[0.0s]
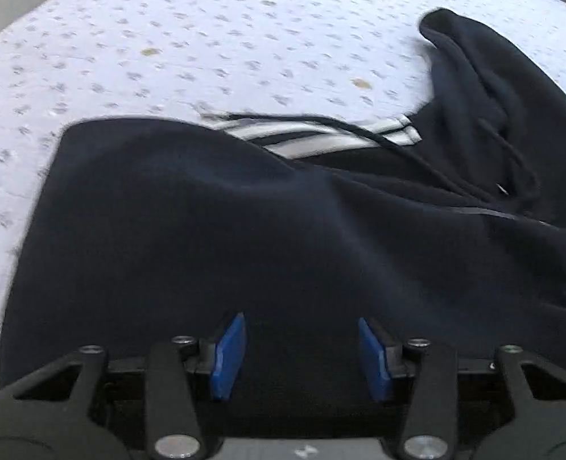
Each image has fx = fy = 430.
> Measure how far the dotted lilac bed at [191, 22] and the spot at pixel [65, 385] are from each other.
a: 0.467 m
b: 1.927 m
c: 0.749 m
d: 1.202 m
a
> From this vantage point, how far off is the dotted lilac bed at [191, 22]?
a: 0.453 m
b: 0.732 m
a
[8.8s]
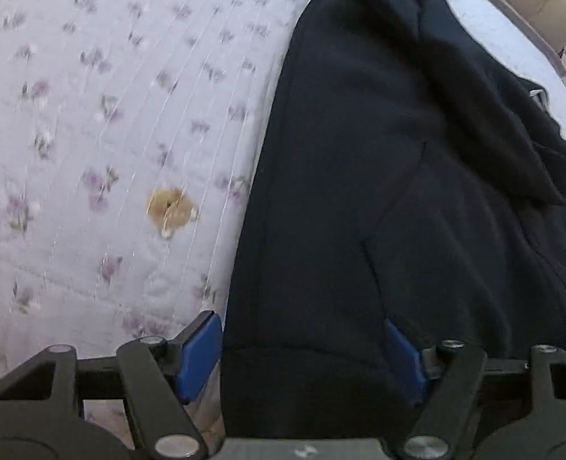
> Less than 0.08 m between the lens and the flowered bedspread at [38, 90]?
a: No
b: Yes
a
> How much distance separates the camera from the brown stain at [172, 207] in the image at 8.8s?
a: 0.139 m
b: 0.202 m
b
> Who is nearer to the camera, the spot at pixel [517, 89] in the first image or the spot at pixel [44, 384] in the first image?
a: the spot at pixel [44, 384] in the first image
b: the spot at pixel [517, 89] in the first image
a
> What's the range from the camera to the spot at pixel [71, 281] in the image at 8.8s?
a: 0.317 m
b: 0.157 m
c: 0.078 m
b
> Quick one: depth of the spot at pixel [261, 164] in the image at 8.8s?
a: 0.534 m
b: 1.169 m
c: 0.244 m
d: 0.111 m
c
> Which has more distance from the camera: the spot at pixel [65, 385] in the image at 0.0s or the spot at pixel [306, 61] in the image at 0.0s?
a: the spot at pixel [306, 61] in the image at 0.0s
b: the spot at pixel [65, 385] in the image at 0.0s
a
